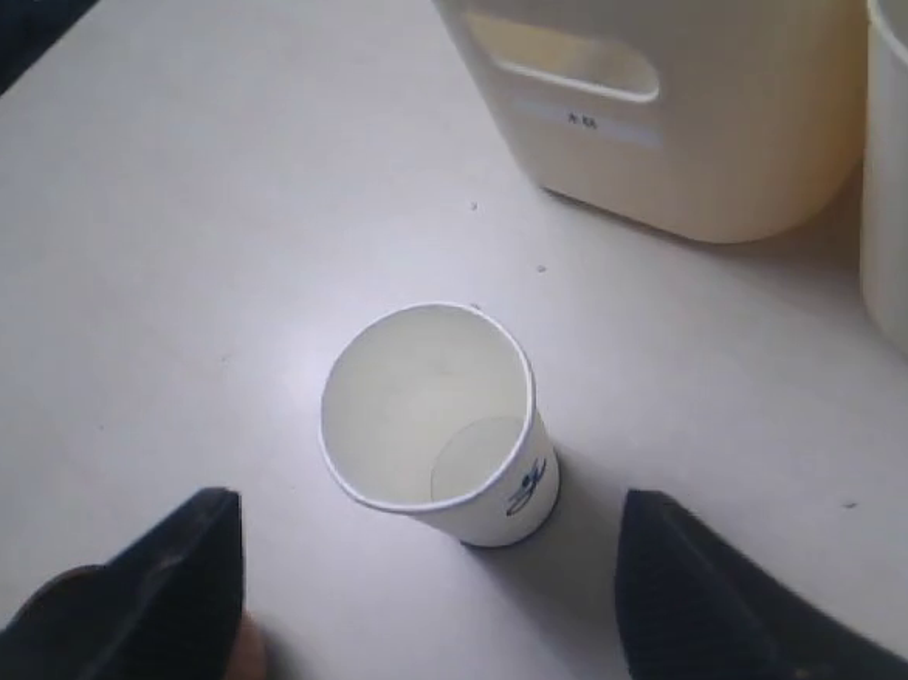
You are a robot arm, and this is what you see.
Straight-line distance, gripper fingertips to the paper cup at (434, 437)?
0.198 metres

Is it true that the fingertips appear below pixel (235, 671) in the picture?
no

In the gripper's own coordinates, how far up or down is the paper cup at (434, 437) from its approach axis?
down 0.078 metres

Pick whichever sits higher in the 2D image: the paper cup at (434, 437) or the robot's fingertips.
the paper cup at (434, 437)

